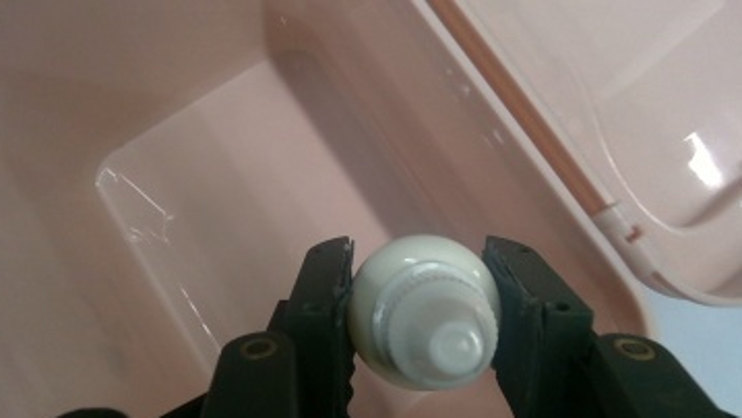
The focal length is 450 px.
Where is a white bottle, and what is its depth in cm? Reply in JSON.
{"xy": [422, 311], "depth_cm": 7.9}
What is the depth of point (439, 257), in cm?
8.8
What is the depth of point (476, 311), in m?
0.078
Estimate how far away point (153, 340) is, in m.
0.214
